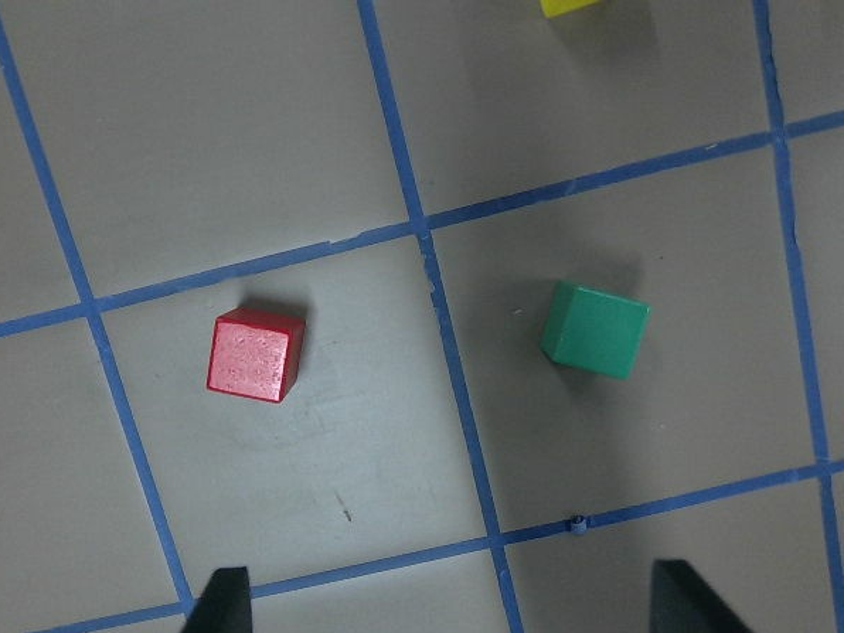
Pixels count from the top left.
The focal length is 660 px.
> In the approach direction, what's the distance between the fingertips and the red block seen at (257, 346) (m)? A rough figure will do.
about 0.25 m
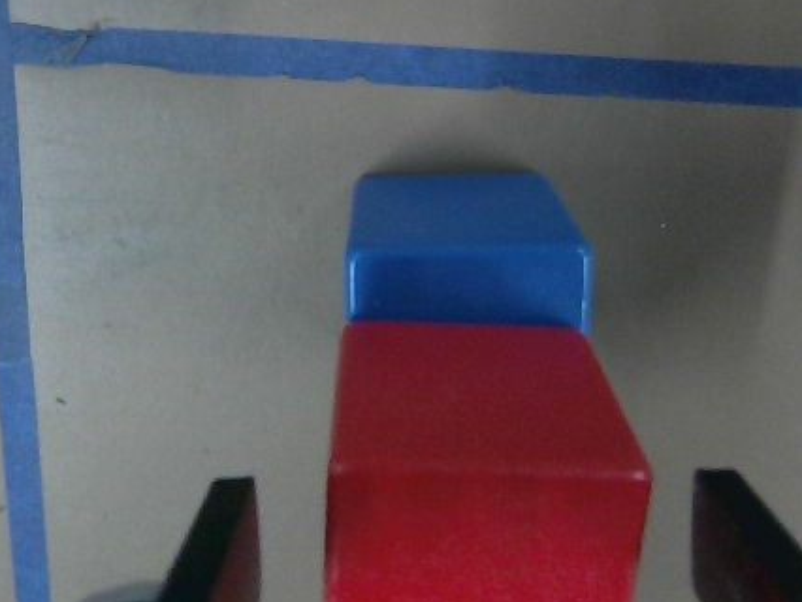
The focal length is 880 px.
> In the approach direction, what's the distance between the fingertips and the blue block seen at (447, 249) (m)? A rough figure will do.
about 0.02 m
